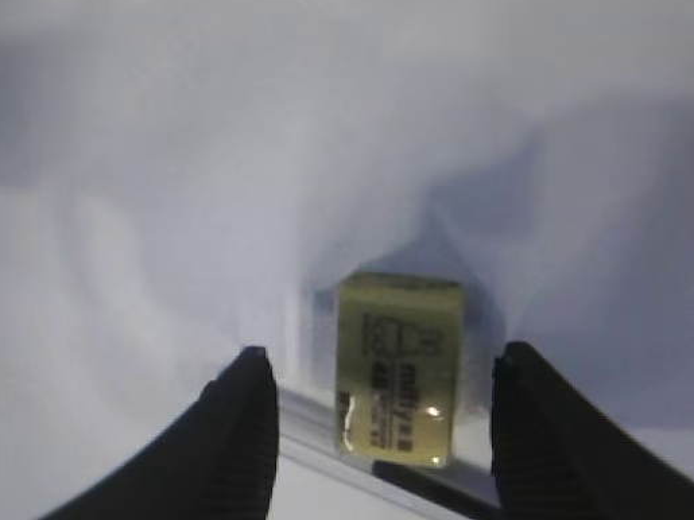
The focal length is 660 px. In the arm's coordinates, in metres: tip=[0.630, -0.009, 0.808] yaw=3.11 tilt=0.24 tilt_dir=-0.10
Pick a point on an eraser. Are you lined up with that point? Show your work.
Eraser: pixel (399, 371)
Where the gripper would land: (379, 363)
Error right in the picture ≈ 0.004 m
Error up in the picture ≈ 0.001 m
Picture right, in the arm's axes = (cos(yaw), sin(yaw)) = (cos(3.11), sin(3.11)) = (-1.000, 0.032)
Picture up, in the arm's axes = (-sin(yaw), cos(yaw)) = (-0.032, -1.000)
Move = error right × picture right + error up × picture up = 0.004 × (-1.000, 0.032) + 0.001 × (-0.032, -1.000) = (-0.004, -0.001) m
New position = tip + move = (0.630, -0.009) + (-0.004, -0.001) = (0.626, -0.010) m
Distance to move = √((-0.004)² + (-0.001)²) = 0.004 m
Lined up (within 0.02 m)? 0.004 < 0.02, so yes
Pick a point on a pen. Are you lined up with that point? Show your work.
Pen: pixel (423, 481)
Where the gripper would land: (379, 363)
Error right in the picture ≈ 0.008 m
Error up in the picture ≈ -0.029 m
Picture right, in the arm's axes = (cos(yaw), sin(yaw)) = (cos(3.11), sin(3.11)) = (-1.000, 0.032)
Picture up, in the arm's axes = (-sin(yaw), cos(yaw)) = (-0.032, -1.000)
Move = error right × picture right + error up × picture up = 0.008 × (-1.000, 0.032) + (-0.029) × (-0.032, -1.000) = (-0.007, 0.029) m
New position = tip + move = (0.630, -0.009) + (-0.007, 0.029) = (0.623, 0.020) m
Distance to move = √((-0.007)² + 0.029²) = 0.030 m
Lined up (within 0.02 m)? 0.030 ≥ 0.02, so no
